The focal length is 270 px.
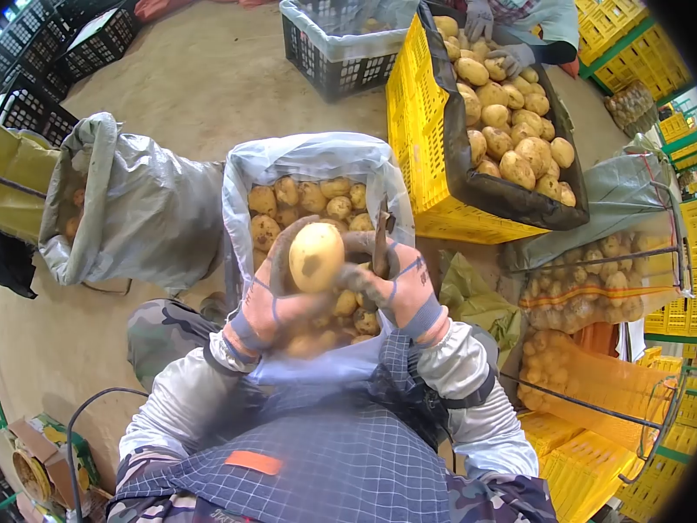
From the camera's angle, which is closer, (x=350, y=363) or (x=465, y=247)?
(x=350, y=363)

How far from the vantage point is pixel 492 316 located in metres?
0.684

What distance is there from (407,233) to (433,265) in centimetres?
34.1

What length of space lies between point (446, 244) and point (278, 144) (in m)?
0.599

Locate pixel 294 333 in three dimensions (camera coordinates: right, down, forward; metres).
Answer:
(-0.131, 0.176, 0.635)

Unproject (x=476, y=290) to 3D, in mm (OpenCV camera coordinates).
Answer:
(375, 83, 720)

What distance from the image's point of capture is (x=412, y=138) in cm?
63.6

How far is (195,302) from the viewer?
0.719m

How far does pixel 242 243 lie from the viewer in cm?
49.9

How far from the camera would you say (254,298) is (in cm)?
26.8

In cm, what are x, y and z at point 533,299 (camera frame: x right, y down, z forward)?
(66.1, 12.9, 78.3)

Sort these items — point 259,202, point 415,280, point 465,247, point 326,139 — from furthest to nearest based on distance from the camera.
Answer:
point 465,247 → point 259,202 → point 326,139 → point 415,280

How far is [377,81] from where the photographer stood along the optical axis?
879mm

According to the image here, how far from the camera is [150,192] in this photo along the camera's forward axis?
0.385 meters

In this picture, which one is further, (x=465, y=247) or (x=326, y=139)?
(x=465, y=247)

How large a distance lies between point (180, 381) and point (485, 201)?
0.555m

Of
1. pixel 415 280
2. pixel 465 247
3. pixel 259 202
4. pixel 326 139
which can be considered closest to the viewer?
pixel 415 280

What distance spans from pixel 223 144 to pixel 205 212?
0.380 metres

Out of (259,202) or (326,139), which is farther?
(259,202)

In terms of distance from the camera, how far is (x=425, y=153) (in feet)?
1.889

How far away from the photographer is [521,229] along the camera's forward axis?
608 mm

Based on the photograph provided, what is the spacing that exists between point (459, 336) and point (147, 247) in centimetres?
55.2

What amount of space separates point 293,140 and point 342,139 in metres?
0.098
